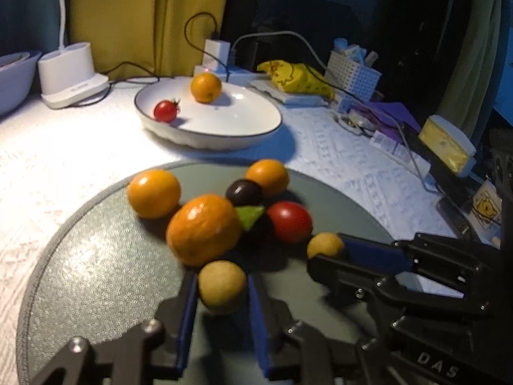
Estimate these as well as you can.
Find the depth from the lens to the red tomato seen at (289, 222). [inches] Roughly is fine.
roughly 6 in

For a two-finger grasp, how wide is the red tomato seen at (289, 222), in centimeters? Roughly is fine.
roughly 3 cm

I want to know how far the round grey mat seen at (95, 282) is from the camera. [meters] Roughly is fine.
roughly 0.13 m

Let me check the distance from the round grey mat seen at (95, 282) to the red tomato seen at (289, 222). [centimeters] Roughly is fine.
roughly 13 cm

